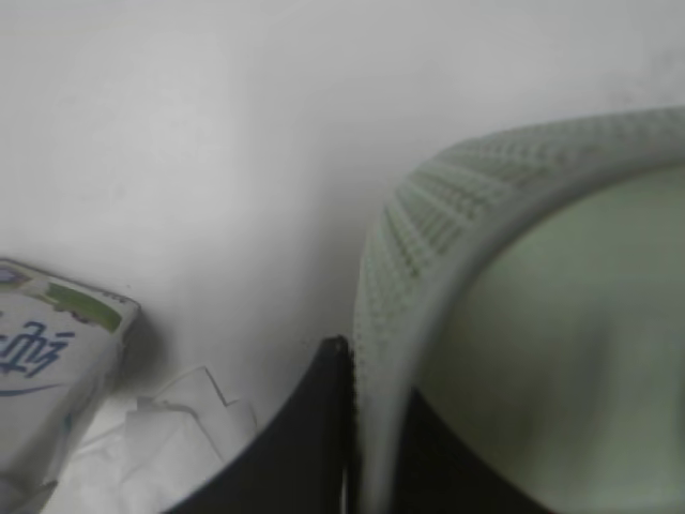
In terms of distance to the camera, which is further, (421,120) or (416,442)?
(421,120)

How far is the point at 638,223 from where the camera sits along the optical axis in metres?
0.158

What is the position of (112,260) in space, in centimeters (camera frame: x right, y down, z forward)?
(-8.6, 0.7, 19.4)

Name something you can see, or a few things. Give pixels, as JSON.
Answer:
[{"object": "basket wall", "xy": [428, 237]}]

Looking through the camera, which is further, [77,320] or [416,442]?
[77,320]

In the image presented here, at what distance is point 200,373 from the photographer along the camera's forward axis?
0.671 ft

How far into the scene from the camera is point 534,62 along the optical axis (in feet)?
0.637

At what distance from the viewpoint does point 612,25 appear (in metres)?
0.194

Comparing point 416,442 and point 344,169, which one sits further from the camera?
point 344,169

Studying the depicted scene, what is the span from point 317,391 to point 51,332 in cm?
10.3

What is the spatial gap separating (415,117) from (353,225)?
0.046m

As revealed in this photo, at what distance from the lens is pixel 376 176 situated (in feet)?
0.642

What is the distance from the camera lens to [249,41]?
0.612 feet

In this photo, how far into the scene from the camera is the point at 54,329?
0.158 metres

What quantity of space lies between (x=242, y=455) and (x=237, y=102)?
0.142 meters

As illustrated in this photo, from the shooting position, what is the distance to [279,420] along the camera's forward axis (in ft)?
0.276

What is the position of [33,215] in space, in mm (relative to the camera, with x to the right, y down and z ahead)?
(-111, -9, 189)

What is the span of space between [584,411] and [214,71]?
171mm
